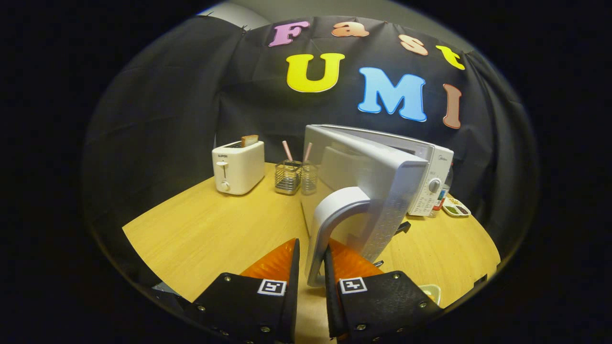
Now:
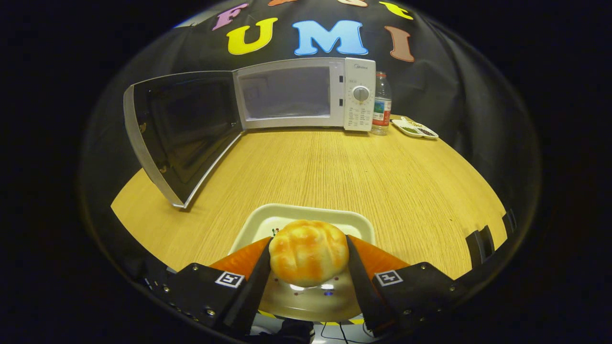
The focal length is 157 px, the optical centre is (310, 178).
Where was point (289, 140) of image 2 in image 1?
hidden
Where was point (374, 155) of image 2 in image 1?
[431, 241]
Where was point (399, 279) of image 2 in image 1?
on the gripper
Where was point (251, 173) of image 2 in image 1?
hidden
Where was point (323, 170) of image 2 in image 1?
[403, 259]
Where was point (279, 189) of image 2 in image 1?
hidden
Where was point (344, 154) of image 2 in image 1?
[412, 240]
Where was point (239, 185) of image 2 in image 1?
hidden
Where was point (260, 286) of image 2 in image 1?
on the gripper
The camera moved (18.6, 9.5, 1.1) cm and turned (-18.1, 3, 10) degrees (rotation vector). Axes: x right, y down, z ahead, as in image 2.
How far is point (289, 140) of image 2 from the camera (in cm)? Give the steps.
In image 1: hidden, so can't triangulate
Depth by eye ≈ 41.7 cm
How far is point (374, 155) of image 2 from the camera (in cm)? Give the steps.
In image 1: (431, 241)
Lens distortion: too large to triangulate
Depth by eye ≈ 33.9 cm
